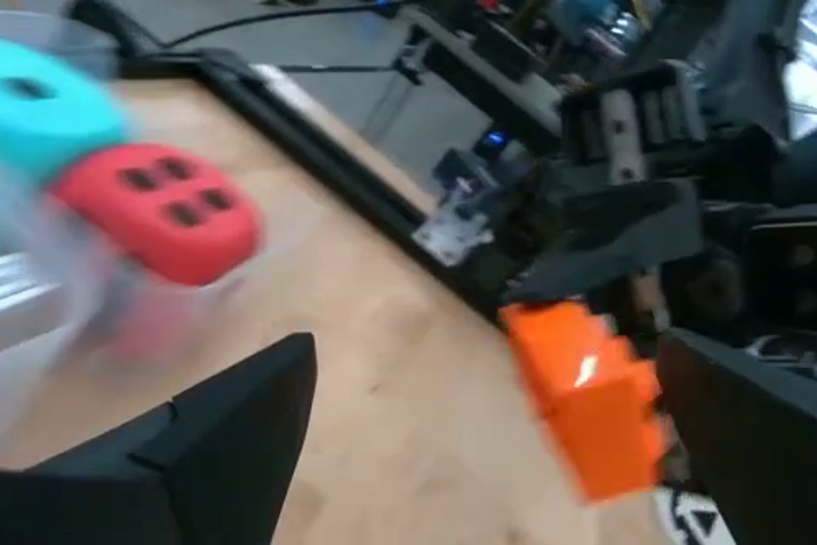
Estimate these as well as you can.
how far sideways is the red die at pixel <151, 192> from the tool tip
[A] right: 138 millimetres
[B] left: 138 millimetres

[B] left: 138 millimetres

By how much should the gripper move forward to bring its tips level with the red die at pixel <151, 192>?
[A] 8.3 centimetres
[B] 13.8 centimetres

[B] 13.8 centimetres

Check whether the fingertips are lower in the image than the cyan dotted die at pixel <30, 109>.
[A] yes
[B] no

[A] yes

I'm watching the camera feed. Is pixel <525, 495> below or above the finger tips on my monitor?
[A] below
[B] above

[A] below

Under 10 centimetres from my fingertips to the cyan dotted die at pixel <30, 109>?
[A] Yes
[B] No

[B] No

